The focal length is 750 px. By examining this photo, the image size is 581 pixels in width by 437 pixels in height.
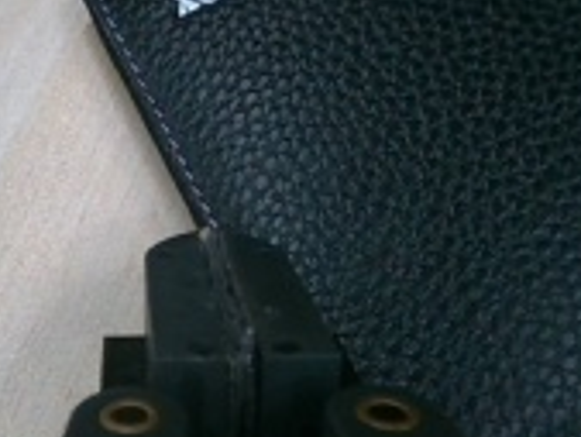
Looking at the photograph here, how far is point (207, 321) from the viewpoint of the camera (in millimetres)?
80

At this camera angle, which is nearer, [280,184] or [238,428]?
[238,428]

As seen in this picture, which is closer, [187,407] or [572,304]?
[187,407]

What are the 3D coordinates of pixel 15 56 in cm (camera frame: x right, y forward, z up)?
(-4.8, 12.4, 2.8)

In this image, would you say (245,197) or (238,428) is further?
(245,197)

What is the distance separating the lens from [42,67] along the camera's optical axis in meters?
0.12

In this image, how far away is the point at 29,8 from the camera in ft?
0.42

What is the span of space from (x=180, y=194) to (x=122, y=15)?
0.099 ft

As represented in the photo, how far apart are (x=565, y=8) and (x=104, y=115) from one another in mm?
74

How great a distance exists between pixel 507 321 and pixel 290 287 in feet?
0.12

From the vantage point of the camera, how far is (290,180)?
0.362ft

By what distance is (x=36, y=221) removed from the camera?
0.12 meters

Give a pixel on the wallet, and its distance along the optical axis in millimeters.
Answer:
(538, 122), 117 millimeters

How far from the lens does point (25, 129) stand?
12.0 centimetres

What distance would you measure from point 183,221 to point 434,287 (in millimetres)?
40

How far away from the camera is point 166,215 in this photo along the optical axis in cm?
12.0

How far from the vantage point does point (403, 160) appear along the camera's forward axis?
11.3 cm

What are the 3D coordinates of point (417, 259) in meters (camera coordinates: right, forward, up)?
(0.017, 0.108, -0.006)
